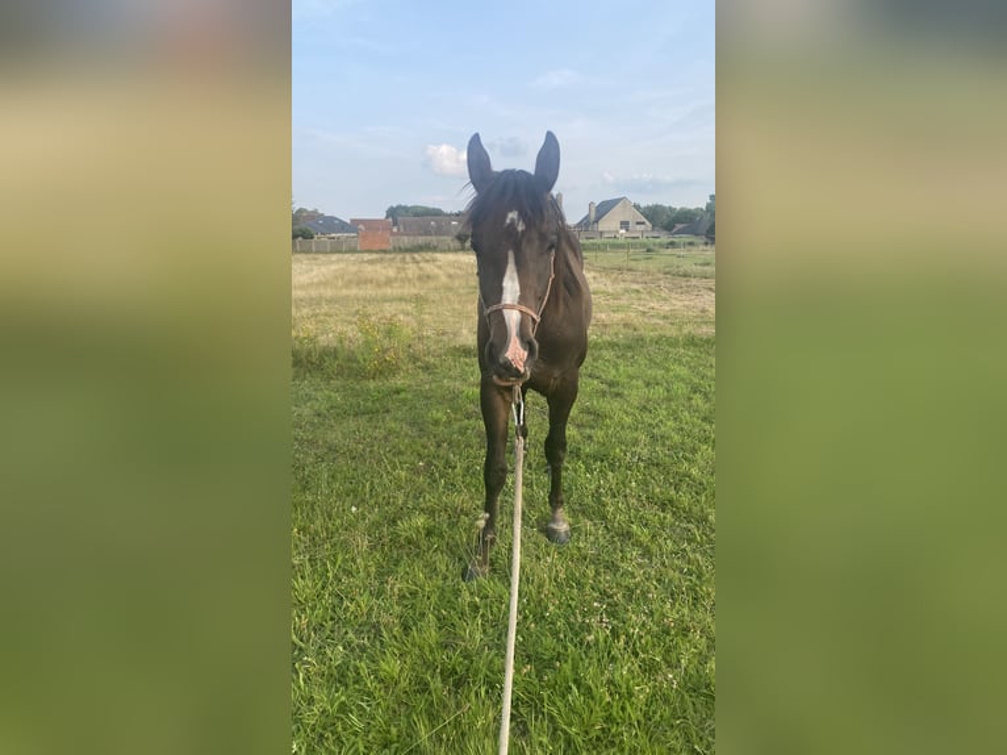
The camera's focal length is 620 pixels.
What distance separates the horse at column 523, row 317 from the camera?
(A) 250 cm
(B) 478 cm
A

